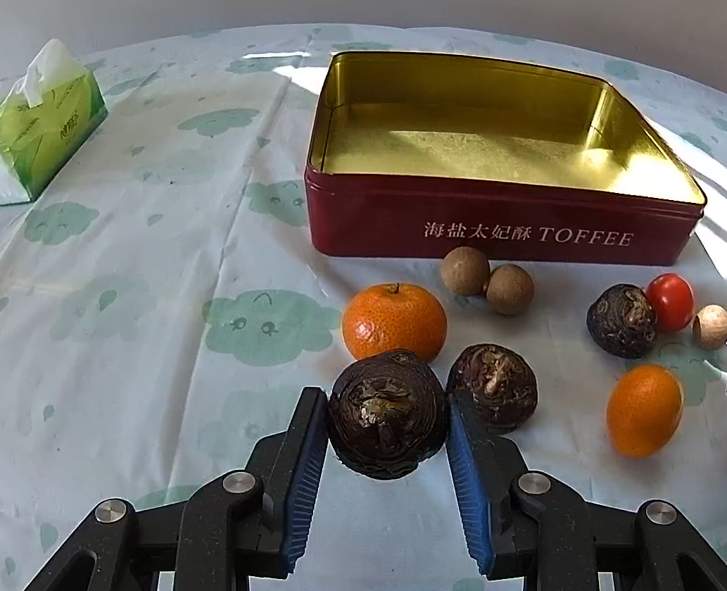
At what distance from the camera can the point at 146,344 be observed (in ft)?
0.634

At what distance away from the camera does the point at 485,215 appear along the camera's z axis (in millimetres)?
201

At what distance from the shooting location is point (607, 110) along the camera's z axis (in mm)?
303

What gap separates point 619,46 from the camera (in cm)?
55.5

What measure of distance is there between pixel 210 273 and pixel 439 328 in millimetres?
125

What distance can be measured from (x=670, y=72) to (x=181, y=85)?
0.657 m

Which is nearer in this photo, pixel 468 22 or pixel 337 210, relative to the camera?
pixel 337 210

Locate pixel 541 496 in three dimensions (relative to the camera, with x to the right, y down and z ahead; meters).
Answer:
(0.033, 0.038, 0.070)

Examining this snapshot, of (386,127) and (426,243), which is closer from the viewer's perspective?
(426,243)

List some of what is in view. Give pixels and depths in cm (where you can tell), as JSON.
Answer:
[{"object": "open red TOFFEE tin", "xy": [495, 230], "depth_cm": 20.9}, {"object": "green tissue box", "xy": [34, 135], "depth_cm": 25.7}, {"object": "tomato", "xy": [669, 291], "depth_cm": 18.3}, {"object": "dark brown water chestnut", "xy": [386, 415]}]

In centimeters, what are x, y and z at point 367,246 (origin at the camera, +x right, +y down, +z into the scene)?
(0.2, -2.5, 22.0)

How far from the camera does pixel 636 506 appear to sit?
0.459 ft

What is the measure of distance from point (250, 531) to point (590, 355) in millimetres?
178

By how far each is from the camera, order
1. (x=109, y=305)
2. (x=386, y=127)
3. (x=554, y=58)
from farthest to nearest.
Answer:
(x=554, y=58), (x=386, y=127), (x=109, y=305)

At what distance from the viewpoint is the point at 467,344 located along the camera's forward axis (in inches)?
7.65

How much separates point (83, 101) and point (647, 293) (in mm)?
455

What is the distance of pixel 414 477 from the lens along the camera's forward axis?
6.14 inches

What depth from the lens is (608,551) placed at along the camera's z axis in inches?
2.32
